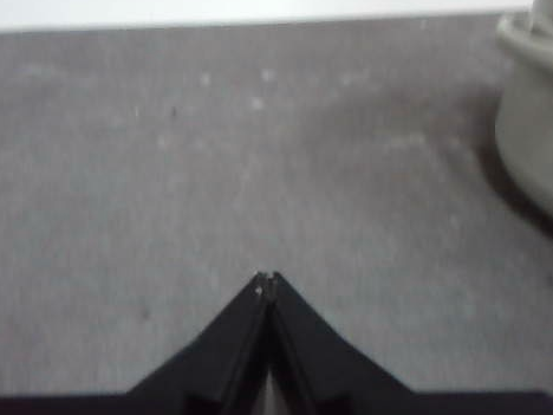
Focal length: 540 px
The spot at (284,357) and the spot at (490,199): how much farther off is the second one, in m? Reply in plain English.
Seen from the camera, the spot at (490,199) lies further off than the spot at (284,357) by about 0.268 meters.

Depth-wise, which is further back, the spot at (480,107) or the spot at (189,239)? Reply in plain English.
Of the spot at (480,107) and the spot at (189,239), the one with the larger depth is the spot at (480,107).

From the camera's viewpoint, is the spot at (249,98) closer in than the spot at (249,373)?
No

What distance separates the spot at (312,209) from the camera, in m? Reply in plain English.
From the lens, the spot at (312,209) is about 0.357 meters away.

